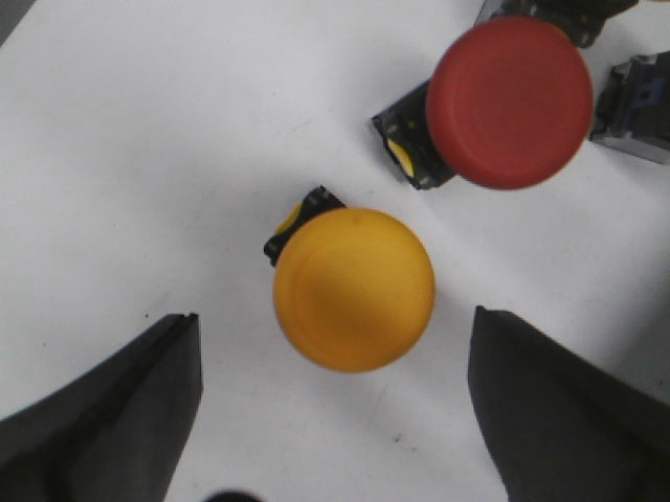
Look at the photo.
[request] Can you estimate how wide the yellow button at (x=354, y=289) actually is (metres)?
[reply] 0.038
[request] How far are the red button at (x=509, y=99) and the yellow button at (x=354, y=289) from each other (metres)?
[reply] 0.056
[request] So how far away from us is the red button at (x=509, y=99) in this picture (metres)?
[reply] 0.118
